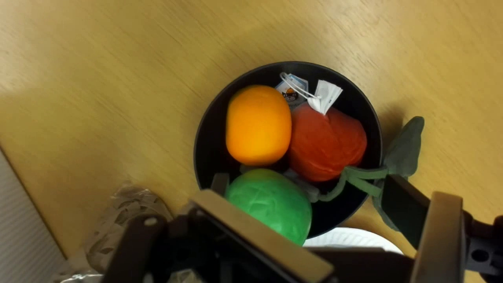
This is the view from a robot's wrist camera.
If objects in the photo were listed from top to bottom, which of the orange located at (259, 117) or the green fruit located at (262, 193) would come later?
The green fruit.
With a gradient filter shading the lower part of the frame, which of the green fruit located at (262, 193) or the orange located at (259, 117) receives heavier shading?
The green fruit.
